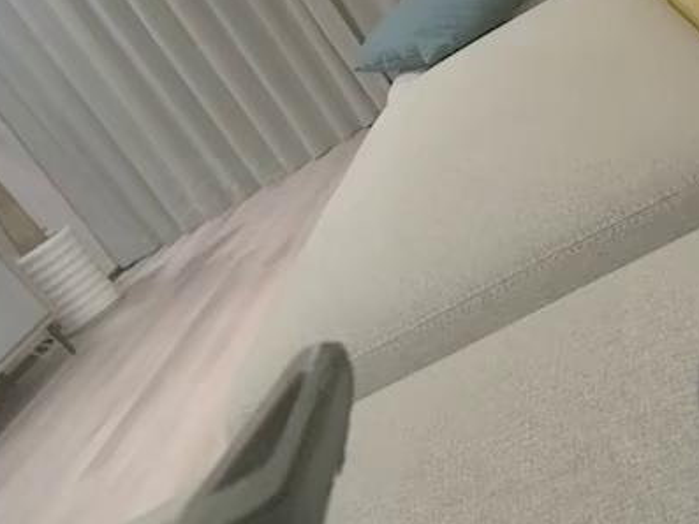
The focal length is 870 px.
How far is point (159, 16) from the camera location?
13.146ft

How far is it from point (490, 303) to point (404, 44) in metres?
1.181

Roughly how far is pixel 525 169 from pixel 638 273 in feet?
1.043

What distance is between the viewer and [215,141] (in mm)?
4180

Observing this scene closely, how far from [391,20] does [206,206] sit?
98.08 inches

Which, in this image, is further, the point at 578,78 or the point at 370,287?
the point at 578,78

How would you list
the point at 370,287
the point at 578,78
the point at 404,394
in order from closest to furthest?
the point at 404,394, the point at 370,287, the point at 578,78

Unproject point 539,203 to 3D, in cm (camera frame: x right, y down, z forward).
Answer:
(15.3, -4.8, 68.8)

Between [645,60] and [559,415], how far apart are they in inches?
24.75

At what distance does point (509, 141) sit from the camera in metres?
0.861

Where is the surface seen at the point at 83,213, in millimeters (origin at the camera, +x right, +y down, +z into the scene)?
(-1242, -226, 4460)

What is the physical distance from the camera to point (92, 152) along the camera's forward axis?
432.9 centimetres

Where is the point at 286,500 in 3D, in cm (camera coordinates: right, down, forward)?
(-0.6, 2.3, 8.6)

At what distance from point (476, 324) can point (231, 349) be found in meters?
1.641

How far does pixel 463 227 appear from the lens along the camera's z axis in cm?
74.0

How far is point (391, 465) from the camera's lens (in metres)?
0.418

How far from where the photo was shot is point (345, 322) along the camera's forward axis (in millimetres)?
747

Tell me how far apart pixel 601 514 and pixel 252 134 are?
393.1 centimetres

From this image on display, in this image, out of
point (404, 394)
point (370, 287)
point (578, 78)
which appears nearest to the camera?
point (404, 394)

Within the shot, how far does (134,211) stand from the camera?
440.3 cm

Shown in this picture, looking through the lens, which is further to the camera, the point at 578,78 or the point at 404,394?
the point at 578,78

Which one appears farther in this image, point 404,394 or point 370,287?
point 370,287

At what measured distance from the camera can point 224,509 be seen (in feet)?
0.279
